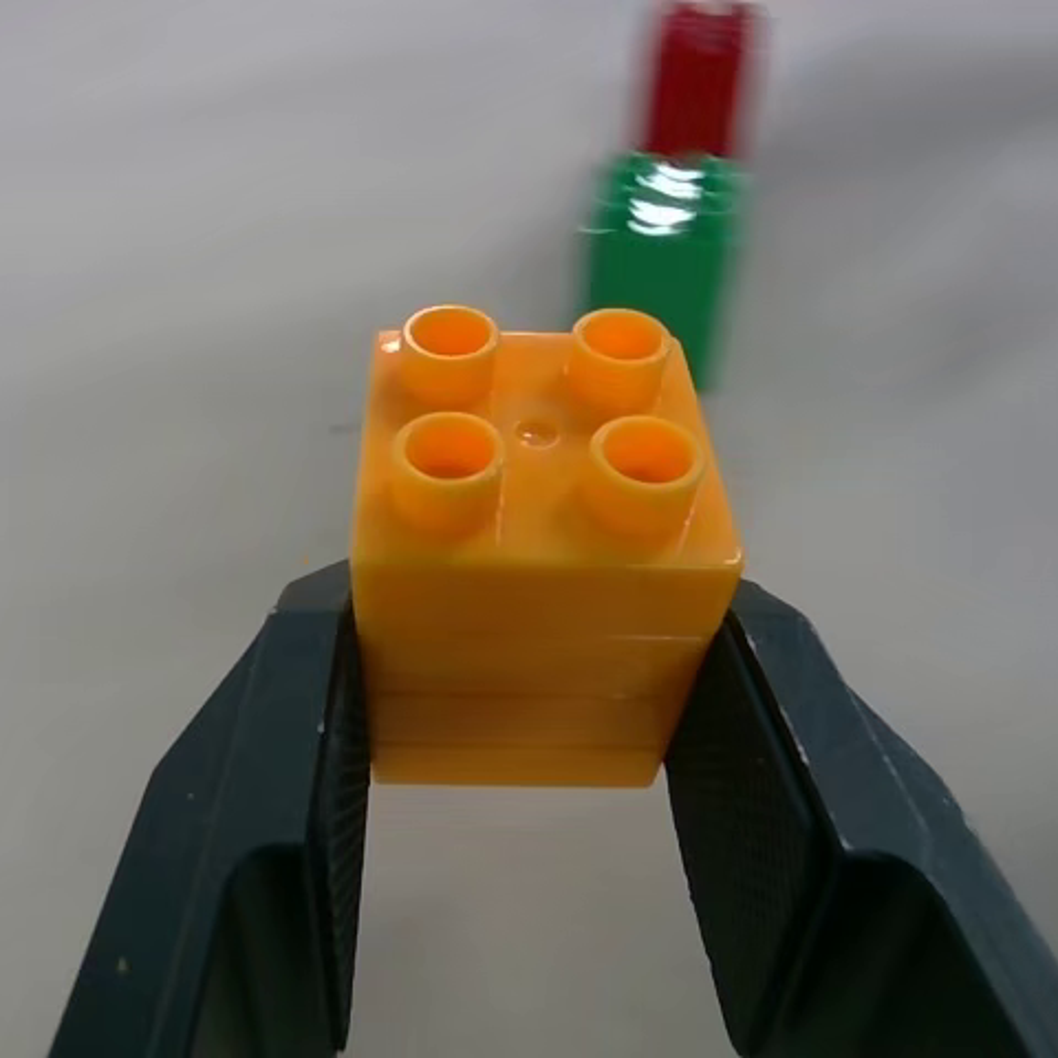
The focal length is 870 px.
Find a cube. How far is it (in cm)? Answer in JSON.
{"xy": [536, 552], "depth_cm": 7.4}
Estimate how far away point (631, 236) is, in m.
0.192
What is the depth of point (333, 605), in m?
0.081
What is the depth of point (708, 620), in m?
0.076
